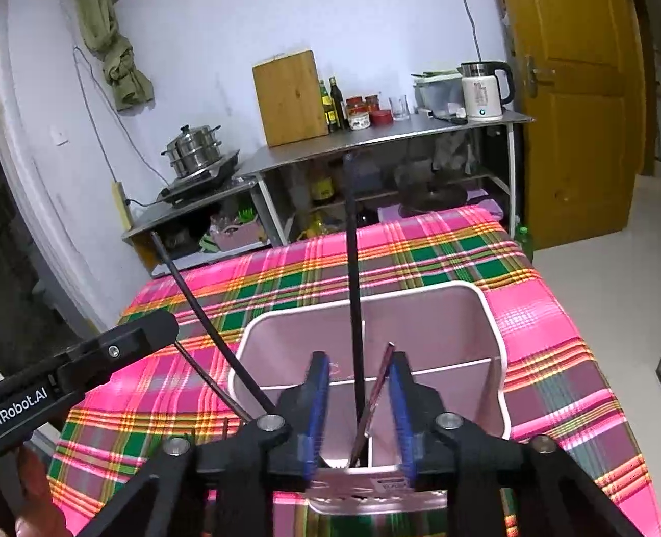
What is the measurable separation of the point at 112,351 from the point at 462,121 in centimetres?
124.0

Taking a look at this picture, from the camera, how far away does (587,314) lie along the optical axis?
0.986m

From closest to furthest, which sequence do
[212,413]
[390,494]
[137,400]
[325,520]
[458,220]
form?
[390,494] < [325,520] < [212,413] < [137,400] < [458,220]

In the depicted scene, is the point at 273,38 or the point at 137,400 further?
the point at 273,38

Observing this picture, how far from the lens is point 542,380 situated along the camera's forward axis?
229mm

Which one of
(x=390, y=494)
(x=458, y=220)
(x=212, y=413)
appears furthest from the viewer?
(x=458, y=220)

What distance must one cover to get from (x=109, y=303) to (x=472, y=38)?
214.1cm

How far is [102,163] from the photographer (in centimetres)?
112.7

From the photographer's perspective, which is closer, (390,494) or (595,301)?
(390,494)

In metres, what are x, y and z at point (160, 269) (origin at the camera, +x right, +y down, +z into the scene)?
(-0.875, -0.007, 1.445)

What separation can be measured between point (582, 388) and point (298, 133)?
59.04 inches

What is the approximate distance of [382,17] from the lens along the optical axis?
3.721 feet

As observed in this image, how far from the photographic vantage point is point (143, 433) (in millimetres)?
311

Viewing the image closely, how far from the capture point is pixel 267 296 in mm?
470

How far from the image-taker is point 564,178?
3.785 feet

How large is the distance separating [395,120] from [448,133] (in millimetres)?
251

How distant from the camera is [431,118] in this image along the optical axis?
1217mm

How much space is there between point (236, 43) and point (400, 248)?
1.458 metres

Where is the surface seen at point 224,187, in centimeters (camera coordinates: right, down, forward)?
(-43.5, -33.2, 120.6)

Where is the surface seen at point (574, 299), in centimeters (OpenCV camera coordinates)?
(106.3, 12.2, 107.0)

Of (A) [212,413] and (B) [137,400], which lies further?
(B) [137,400]

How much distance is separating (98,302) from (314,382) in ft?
4.811

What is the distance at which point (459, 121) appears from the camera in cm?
102.3
